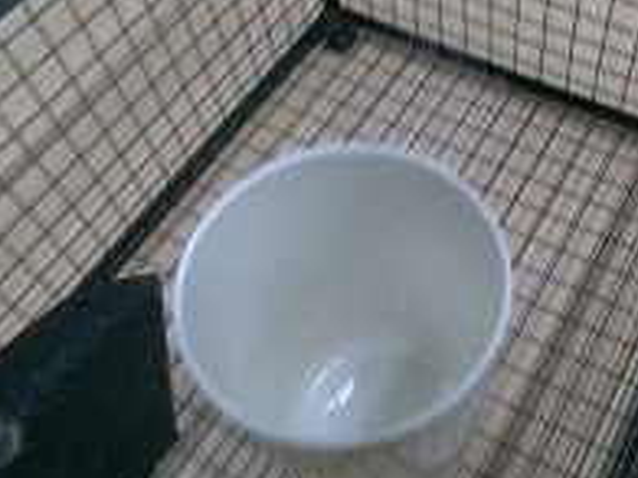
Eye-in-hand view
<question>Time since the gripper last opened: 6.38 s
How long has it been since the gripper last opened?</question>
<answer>It has been 6.38 s since the gripper last opened.</answer>
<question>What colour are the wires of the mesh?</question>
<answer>Black or dark grey</answer>
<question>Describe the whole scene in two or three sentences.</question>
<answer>A white, round, open-topped cup stands in a dark wire-mesh basket or cage, seen from above at an angle. A pale, wood-toned surface shows through the mesh. A dark, blocky part, likely the gripper's, comes in at the lower left.</answer>
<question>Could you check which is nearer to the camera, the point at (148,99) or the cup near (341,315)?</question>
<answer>cup near (341,315)</answer>
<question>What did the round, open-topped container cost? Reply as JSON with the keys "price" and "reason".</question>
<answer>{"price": null, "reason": "The photo doesn't show what it cost, so I can't tell."}</answer>
